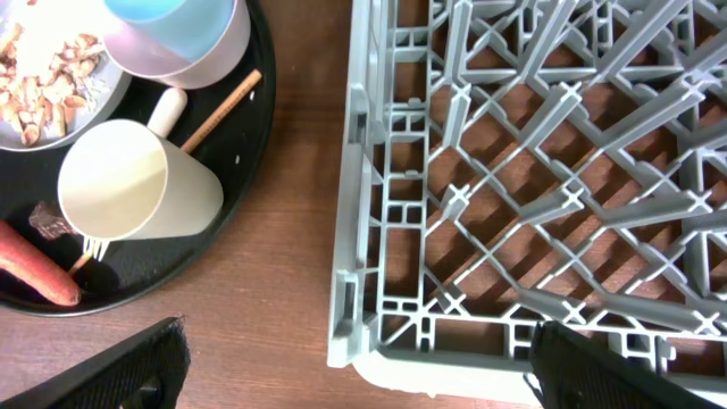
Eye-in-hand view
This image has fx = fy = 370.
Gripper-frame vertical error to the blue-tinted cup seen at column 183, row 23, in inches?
up 3.1 in
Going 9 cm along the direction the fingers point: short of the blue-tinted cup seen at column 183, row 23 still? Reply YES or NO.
YES
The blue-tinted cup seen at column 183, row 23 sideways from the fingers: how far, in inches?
left 4.7 in
